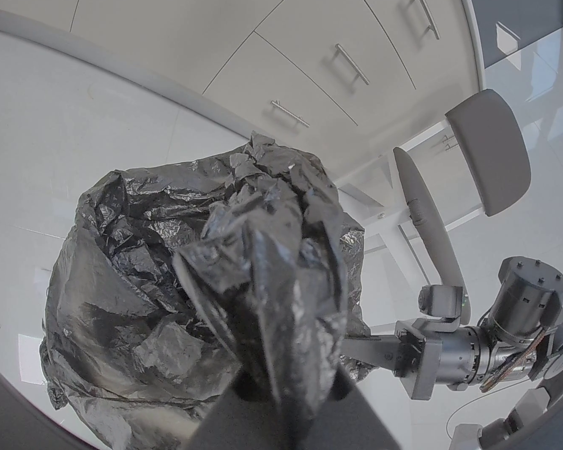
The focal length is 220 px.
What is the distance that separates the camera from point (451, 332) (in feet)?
0.49

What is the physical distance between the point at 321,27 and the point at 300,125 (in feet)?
1.03

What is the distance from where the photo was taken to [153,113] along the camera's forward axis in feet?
1.62

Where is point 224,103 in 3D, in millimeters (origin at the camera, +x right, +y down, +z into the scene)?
(-160, -333, 537)

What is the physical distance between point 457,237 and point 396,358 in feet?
3.81

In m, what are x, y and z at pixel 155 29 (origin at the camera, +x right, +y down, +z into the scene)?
(-0.270, -0.398, 0.309)

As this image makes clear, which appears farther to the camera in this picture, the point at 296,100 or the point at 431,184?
the point at 431,184

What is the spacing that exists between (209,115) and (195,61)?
0.22 metres

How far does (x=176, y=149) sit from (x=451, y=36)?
0.79 m

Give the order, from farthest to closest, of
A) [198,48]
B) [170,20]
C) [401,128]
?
1. [401,128]
2. [198,48]
3. [170,20]

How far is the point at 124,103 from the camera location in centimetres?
43.7

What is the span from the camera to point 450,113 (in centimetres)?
45.7

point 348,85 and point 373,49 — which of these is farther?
point 348,85

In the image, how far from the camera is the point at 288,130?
66.1 cm

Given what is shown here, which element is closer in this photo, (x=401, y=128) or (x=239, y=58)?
(x=239, y=58)

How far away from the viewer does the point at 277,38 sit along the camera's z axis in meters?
0.38

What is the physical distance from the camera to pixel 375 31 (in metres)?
0.36

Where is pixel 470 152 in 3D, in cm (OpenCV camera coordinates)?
(55.6, -20.2, 48.8)

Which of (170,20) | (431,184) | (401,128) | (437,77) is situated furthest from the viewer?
(431,184)

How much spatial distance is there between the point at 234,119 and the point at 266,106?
125 mm

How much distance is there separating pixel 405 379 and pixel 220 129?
74.9 cm

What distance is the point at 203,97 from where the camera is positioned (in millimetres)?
520

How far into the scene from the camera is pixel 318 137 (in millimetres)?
706
